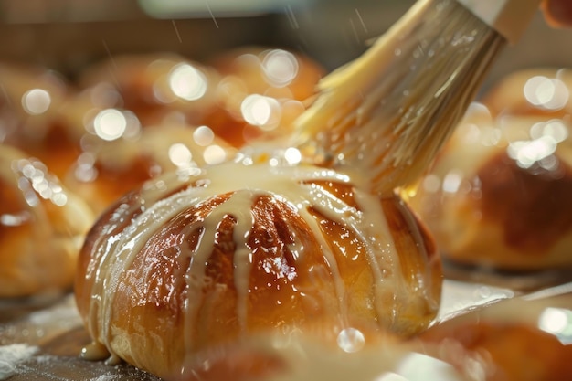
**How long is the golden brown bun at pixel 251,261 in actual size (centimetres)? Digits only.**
9.2

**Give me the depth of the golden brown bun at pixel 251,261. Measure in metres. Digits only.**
0.324

